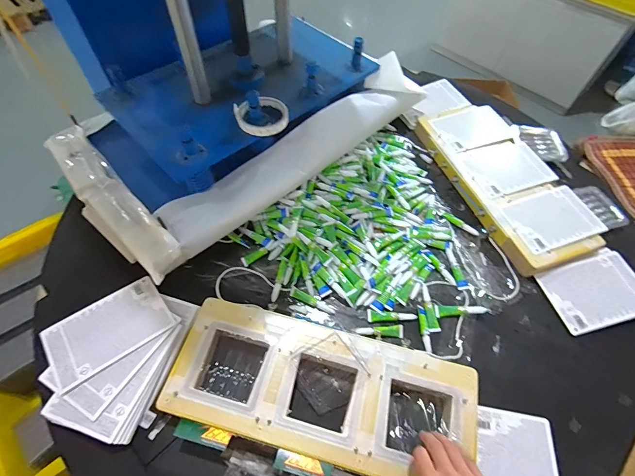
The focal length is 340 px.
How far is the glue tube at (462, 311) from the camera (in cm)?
57.9
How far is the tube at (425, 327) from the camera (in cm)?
55.9
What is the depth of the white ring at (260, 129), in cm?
60.5
